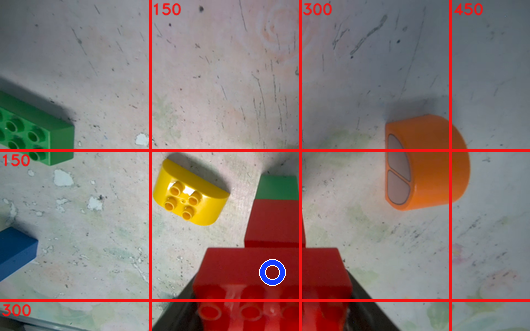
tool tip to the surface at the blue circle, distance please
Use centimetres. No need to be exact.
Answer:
3 cm
